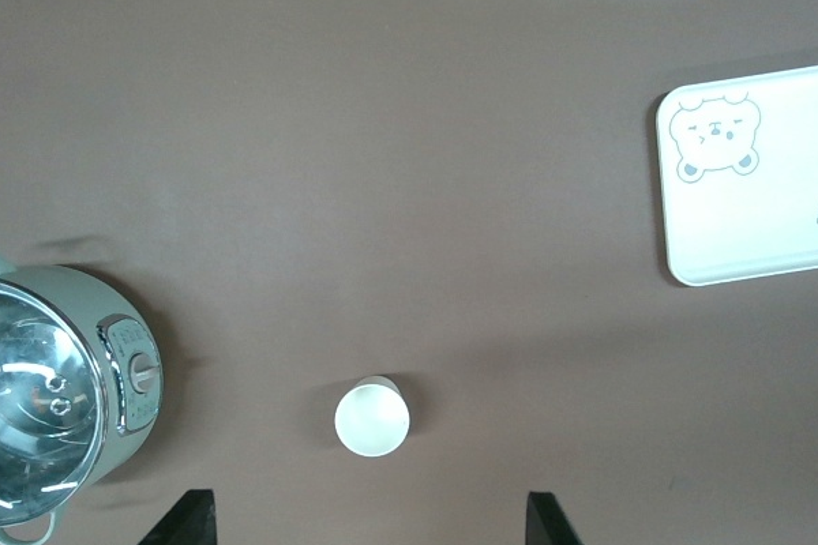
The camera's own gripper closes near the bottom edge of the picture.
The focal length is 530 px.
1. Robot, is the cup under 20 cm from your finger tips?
No.
